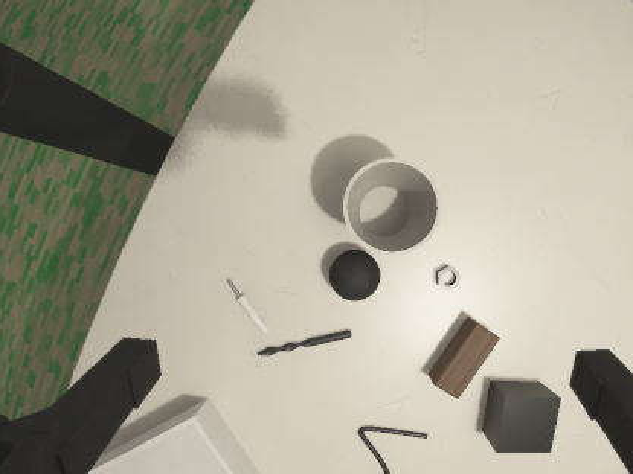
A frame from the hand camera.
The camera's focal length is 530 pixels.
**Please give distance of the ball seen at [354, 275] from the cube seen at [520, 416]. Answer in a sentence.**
The distance from the ball seen at [354, 275] to the cube seen at [520, 416] is 18.5 cm.

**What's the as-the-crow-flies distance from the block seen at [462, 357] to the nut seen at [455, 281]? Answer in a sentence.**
The Euclidean distance from the block seen at [462, 357] to the nut seen at [455, 281] measures 6.7 cm.

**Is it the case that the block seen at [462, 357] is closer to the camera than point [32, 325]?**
Yep

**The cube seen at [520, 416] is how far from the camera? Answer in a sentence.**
The cube seen at [520, 416] sits 39.8 cm from the camera.

